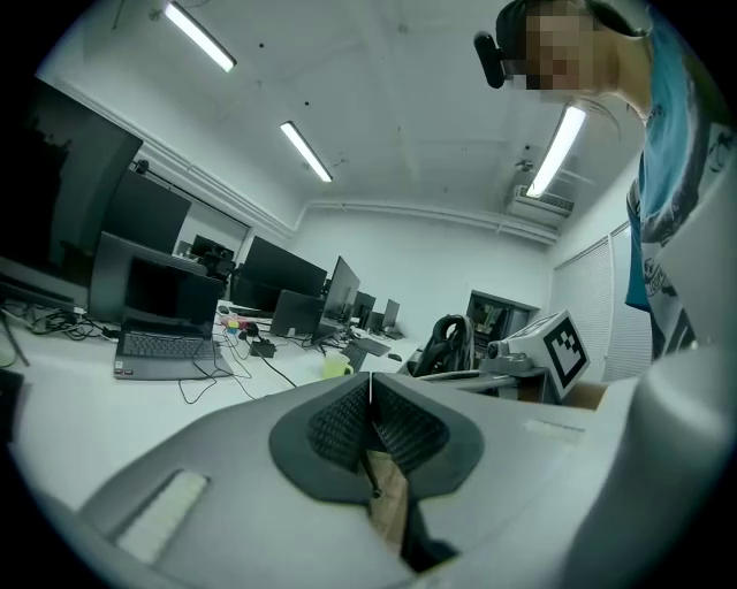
Need depth of point [449, 235] from the camera. [m] Return JSON. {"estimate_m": 2.72}
What is the distance between the camera and point [342, 338]? [m] Return JSON. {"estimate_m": 1.21}
Find the real distance, not the image one, between point [449, 235] and point [446, 192]. [m] Return JSON. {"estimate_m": 0.77}
From the camera, how far is point [382, 341]? [m] Return JSON. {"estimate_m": 1.73}
How far off is point [258, 171] from whoever took this picture? [m] Return JSON. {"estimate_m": 2.41}
Find the depth of point [348, 300]. [m] Return JSON. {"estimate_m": 1.03}
Quick one: depth of point [446, 192]? [m] Return JSON. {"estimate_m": 2.65}
